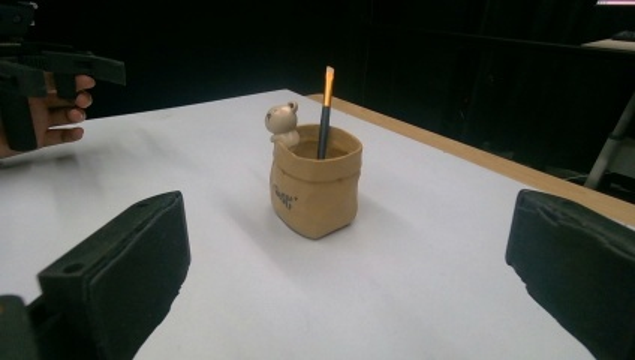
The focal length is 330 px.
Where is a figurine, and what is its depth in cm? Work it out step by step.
Pixel: (280, 120)
Edge pixels: (281, 106), (282, 142)
Size in the image = sqrt((282 - 281)^2 + (142 - 106)^2) = 36 px
Physical size: about 2.9 cm
Distance = focal length * physical size / size in the image = 330 * 2.9 / 36 = 26.6 cm
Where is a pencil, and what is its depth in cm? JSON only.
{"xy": [325, 119], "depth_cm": 29.4}
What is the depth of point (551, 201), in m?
0.08
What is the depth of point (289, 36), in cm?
115.9
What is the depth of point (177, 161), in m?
0.40
